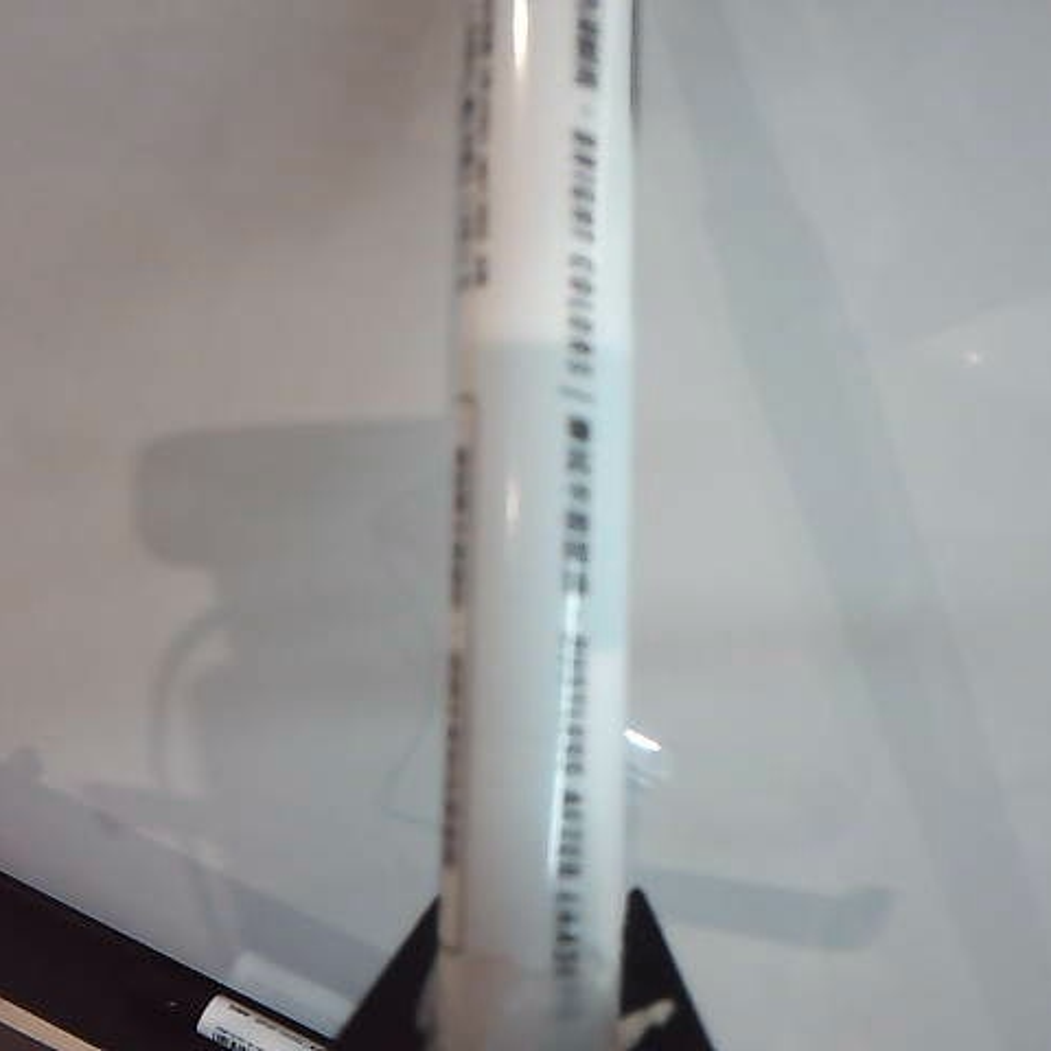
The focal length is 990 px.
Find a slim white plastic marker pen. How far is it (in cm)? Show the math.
Pixel: (530, 841)
Edge pixels: (457, 523), (627, 528)
Apparent size = sqrt((627 - 457)^2 + (528 - 523)^2) = 170 px
True size: about 1.4 cm
Distance from the camera = focal length * true size / apparent size = 990 * 1.4 / 170 = 8.2 cm
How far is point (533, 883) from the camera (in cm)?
7.6
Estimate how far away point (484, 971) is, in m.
0.08
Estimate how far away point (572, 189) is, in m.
0.08
